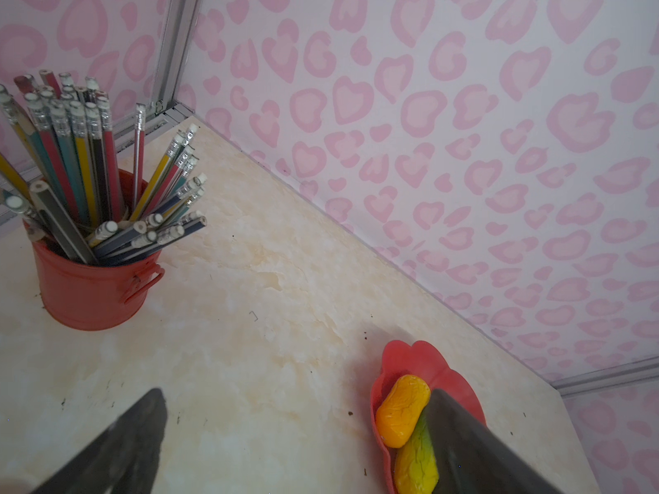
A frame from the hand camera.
Along the camera's viewing axis, the spot at pixel (10, 421) is 17.9 centimetres out.
The range from the camera to the spot at pixel (125, 281) is 19.7 centimetres.
In this image, the depth of the spot at pixel (200, 80) is roughly 49.8 centimetres.
The distance from the spot at pixel (200, 80) to the spot at pixel (508, 44) is 50.3 centimetres.
The spot at pixel (288, 440) lies at roughly 30.7 centimetres from the camera.
